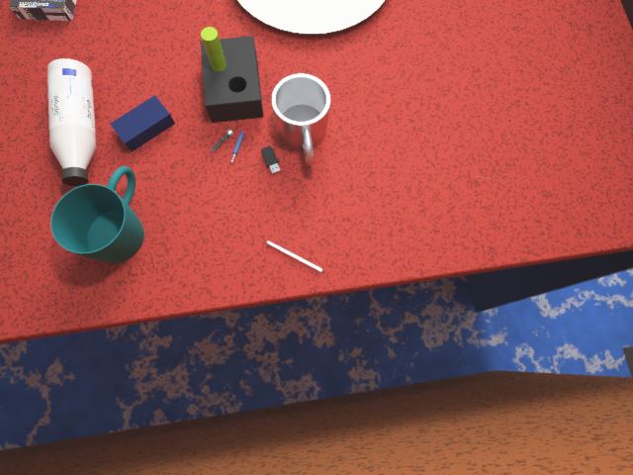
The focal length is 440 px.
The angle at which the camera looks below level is 74°.
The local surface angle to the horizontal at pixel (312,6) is 5°.
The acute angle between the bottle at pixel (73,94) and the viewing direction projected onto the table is 14°.
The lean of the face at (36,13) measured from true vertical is 0°.
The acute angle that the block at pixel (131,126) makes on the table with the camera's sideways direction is 39°.
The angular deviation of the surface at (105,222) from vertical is 90°.
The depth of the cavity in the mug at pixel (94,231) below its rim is 71 millimetres.
